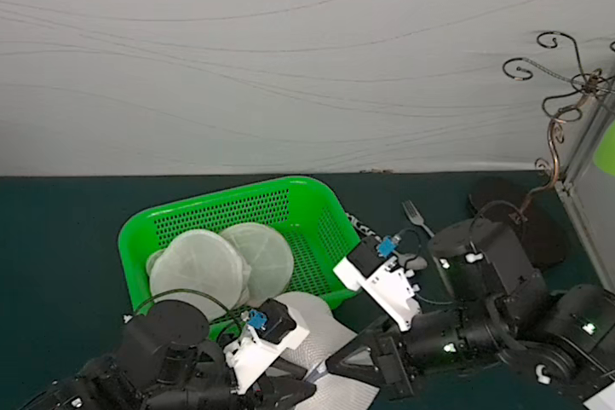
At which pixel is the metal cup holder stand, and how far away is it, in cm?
(594, 83), 91.7 cm
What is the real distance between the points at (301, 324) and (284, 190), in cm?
53.1
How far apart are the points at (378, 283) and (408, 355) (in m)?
0.07
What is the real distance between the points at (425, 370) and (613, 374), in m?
0.16
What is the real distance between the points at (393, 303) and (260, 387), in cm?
15.2
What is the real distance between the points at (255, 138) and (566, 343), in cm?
81.0
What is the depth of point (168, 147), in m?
1.23
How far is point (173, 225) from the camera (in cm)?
107.9
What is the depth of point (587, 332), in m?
0.47
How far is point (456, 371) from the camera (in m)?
0.57
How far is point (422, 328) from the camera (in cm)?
57.9
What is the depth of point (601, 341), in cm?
46.5
